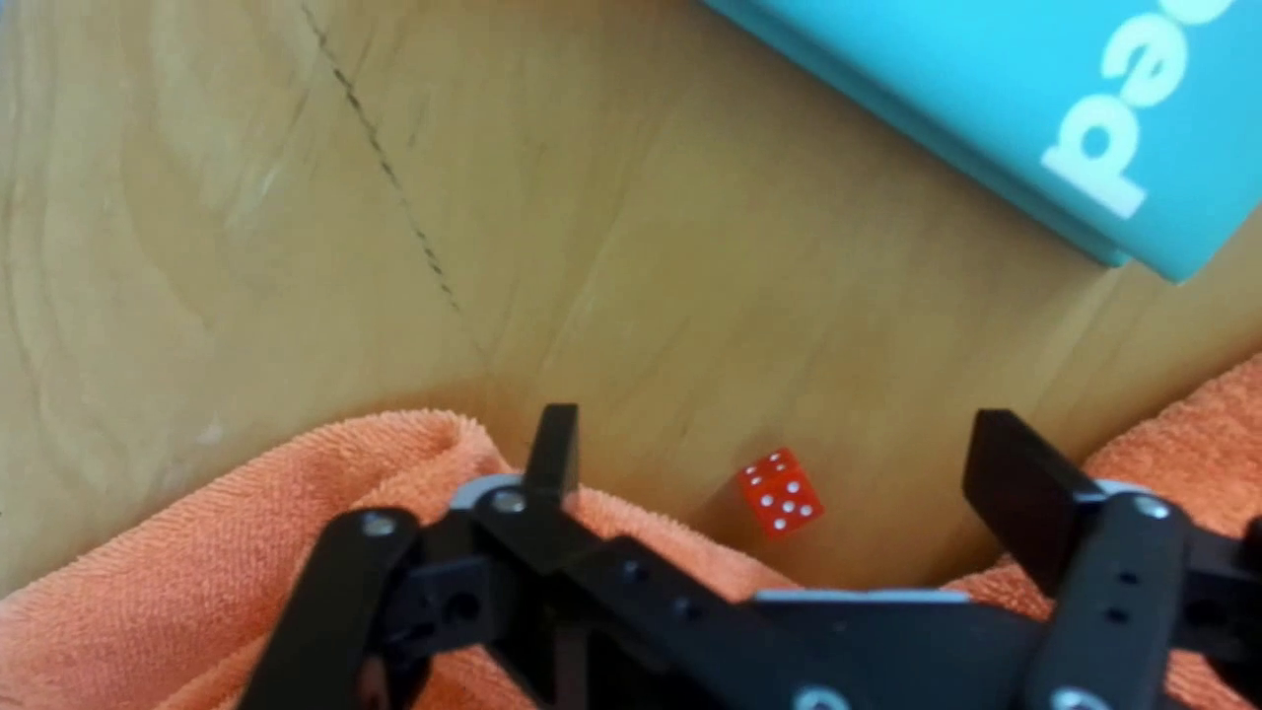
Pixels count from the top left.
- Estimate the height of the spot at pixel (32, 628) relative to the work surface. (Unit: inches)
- approx. 0.7 in
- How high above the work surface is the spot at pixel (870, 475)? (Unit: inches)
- approx. 0.0 in
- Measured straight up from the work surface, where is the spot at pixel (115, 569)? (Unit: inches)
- approx. 0.7 in
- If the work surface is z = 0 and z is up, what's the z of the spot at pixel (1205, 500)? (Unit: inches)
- approx. 1.0 in
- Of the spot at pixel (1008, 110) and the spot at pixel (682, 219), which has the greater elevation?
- the spot at pixel (1008, 110)
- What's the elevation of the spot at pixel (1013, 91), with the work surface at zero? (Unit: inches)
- approx. 1.0 in
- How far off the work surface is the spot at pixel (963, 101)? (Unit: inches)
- approx. 1.0 in
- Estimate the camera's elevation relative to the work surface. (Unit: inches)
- approx. 7.1 in
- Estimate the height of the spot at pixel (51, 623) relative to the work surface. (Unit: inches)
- approx. 0.7 in
